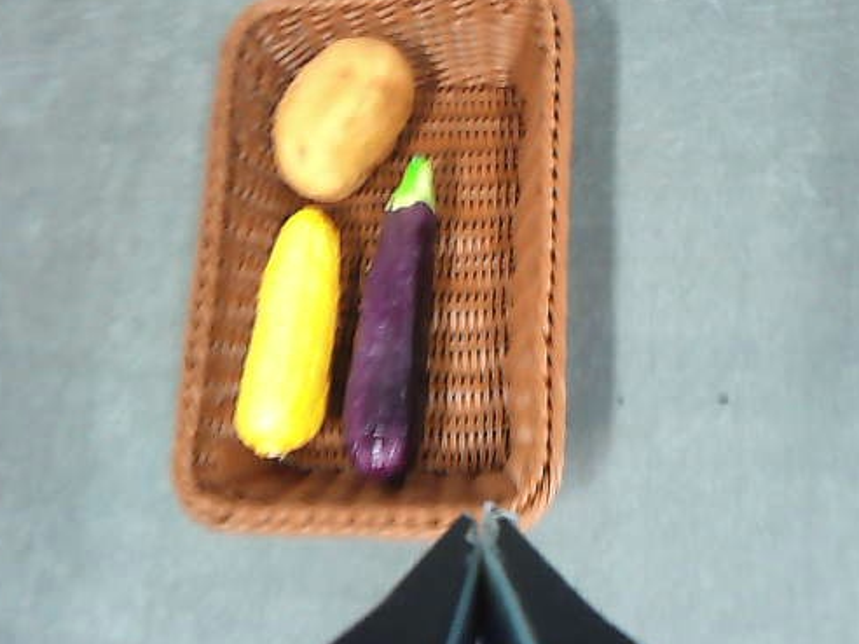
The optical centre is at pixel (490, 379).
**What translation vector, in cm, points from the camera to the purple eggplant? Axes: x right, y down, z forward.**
(-5.2, -2.5, 39.4)

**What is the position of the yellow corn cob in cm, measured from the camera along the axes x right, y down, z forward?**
(-10.2, -2.5, 40.0)

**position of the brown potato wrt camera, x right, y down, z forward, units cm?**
(-7.6, -13.5, 40.5)

